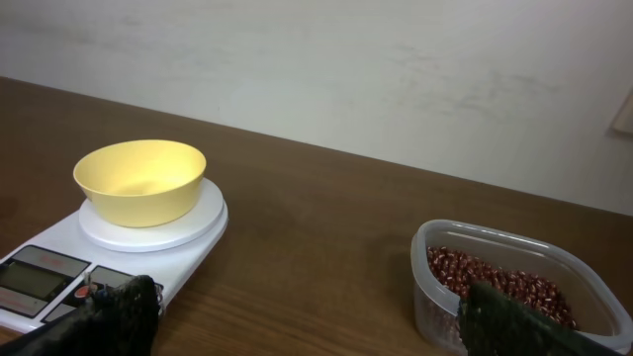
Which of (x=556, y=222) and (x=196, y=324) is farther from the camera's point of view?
(x=556, y=222)

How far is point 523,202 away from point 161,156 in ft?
1.879

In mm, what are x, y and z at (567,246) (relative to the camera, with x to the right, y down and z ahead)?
(359, 98, 451)

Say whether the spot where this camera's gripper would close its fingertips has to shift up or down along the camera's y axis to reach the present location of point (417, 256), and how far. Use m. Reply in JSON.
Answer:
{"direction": "down", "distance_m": 0.034}

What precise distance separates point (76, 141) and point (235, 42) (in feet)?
1.055

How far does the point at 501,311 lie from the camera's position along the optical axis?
0.077 meters

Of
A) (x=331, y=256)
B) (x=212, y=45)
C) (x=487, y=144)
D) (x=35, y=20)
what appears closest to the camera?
(x=331, y=256)

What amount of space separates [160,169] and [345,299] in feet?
0.838

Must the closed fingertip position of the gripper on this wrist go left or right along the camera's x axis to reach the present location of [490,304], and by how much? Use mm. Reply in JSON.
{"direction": "right", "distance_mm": 46}

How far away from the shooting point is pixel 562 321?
27.4 cm

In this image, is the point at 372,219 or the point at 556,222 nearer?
the point at 372,219

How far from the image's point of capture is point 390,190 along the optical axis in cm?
52.3

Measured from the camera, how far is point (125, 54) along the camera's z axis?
0.660m

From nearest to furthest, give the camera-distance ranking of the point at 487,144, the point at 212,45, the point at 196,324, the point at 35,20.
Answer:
the point at 196,324
the point at 487,144
the point at 212,45
the point at 35,20

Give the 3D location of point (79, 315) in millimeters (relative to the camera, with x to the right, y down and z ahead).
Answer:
(-50, 29, 67)

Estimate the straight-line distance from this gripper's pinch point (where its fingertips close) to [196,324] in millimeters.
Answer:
220

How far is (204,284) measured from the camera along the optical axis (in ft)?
1.012

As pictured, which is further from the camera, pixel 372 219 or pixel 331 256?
pixel 372 219

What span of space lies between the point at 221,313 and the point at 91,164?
0.199 metres

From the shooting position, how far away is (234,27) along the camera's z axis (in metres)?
0.583

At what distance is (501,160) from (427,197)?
17.2cm

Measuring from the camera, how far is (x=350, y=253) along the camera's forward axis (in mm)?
376

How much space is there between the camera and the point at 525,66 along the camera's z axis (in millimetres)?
500

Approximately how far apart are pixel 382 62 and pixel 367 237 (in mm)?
311

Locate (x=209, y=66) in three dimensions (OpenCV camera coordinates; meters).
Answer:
(-0.205, -0.217, 0.628)

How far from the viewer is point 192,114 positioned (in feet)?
2.238

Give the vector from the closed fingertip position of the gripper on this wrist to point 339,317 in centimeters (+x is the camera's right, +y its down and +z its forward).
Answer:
(2.4, 9.5, 20.1)
